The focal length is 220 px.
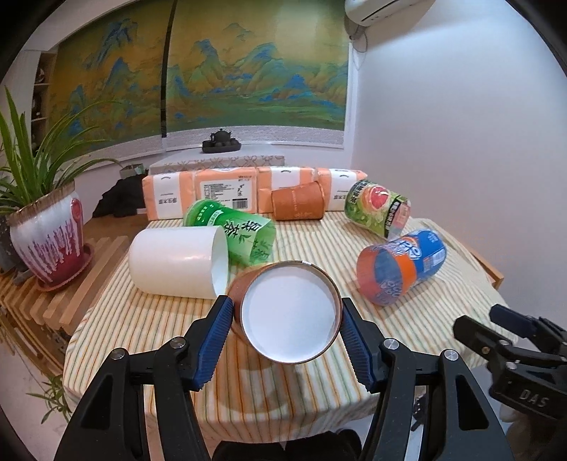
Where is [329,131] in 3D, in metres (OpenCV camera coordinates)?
(0.361, -0.903, 1.610)

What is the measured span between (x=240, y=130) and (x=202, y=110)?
0.348 m

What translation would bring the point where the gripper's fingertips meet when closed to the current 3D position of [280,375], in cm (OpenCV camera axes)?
(-0.4, 7.0, 1.7)

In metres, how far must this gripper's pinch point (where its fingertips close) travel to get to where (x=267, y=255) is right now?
0.155

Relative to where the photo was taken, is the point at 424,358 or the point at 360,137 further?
the point at 360,137

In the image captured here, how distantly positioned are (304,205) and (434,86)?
1078mm

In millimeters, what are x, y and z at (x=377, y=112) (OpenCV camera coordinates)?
(656, -920, 1259)

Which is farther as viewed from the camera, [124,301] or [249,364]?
[124,301]

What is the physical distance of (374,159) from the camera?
1405 millimetres

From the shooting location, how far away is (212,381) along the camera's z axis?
0.137m

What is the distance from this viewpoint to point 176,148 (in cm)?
146.6

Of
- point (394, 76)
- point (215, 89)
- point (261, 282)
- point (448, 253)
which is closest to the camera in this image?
point (261, 282)

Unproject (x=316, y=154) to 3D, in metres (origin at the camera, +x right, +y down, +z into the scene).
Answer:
(0.261, -0.721, 1.694)

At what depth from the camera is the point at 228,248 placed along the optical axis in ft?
0.812

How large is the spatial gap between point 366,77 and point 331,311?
186.4 centimetres

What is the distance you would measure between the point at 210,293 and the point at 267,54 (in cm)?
179.1

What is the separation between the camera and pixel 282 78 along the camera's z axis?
133.3 centimetres

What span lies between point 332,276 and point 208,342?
0.663ft

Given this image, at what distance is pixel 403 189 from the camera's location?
114.9cm

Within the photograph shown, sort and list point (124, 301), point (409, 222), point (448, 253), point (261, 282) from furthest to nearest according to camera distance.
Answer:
point (409, 222) → point (448, 253) → point (124, 301) → point (261, 282)

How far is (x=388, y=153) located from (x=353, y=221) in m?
1.161

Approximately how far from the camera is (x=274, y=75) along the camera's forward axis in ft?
4.300

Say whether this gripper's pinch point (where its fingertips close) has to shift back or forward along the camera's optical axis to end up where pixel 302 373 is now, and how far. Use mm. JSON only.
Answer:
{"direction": "forward", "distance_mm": 19}

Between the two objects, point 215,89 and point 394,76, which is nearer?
point 394,76

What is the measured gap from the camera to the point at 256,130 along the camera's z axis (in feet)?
5.005

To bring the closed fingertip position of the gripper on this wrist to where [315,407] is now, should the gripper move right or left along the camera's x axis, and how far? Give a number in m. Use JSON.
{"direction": "right", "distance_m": 0.022}

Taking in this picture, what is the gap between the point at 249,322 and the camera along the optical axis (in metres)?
0.094
